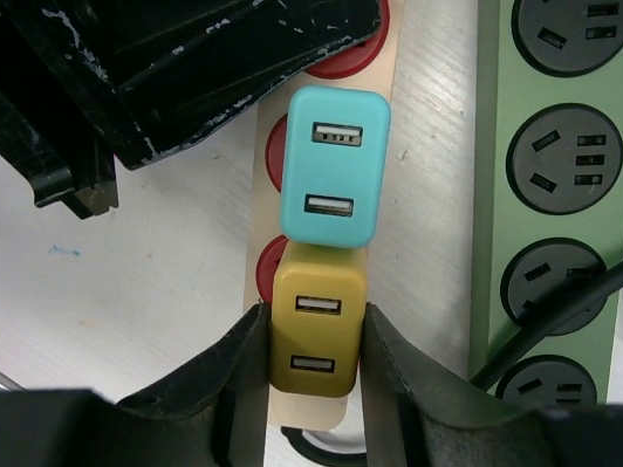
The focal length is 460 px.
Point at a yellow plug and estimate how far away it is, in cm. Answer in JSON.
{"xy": [319, 281], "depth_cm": 12.4}
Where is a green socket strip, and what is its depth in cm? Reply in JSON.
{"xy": [563, 36], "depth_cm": 14.3}
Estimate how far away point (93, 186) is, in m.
0.113
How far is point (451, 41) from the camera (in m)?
0.174
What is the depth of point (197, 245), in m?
0.207
